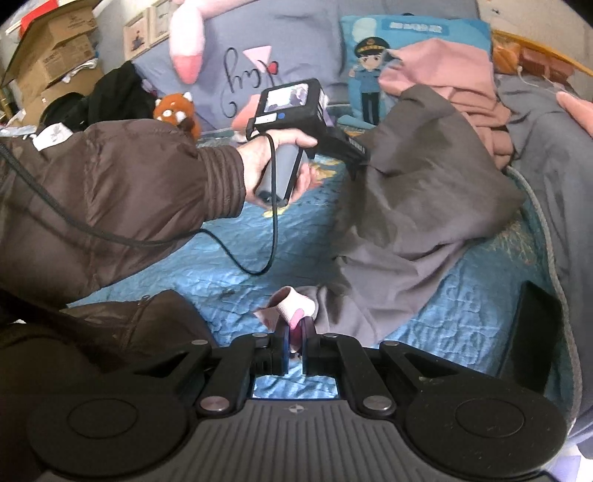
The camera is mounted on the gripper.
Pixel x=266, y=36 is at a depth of sixty-six centimetres.
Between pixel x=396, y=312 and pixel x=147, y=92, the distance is one hundred twenty-four centimetres.
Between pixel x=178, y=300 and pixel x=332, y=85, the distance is seventy-two centimetres.
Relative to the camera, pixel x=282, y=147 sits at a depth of twenty-nine centimetres.
